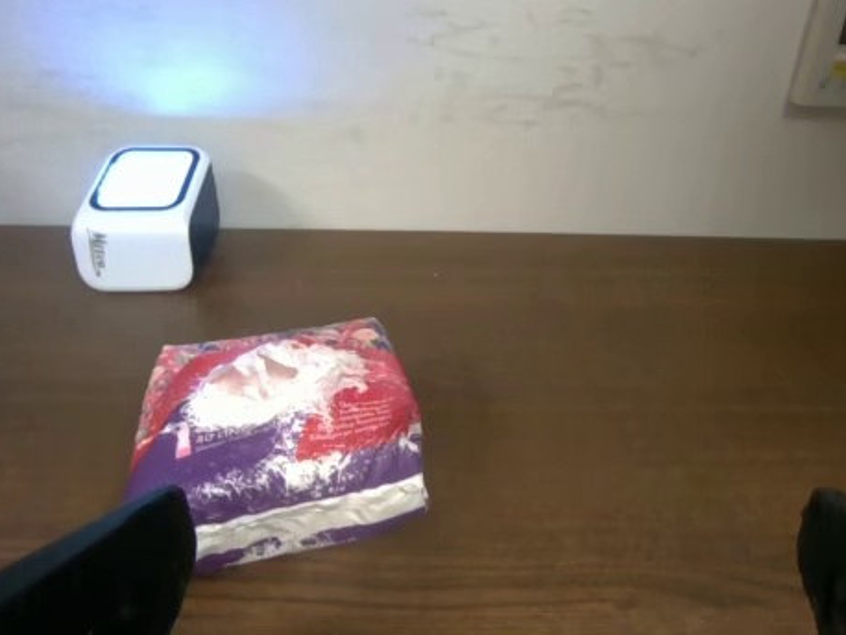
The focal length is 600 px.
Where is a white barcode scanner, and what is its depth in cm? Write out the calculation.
Pixel: (146, 220)
Edge pixels: (76, 218), (218, 218)
Size in the image = 218 - 76 = 142 px
Real size ≈ 11.4 cm
Distance = focal length · real size / size in the image = 600 · 11.4 / 142 = 48.2 cm
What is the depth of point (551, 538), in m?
0.298
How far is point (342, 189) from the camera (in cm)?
60.5
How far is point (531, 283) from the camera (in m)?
0.537
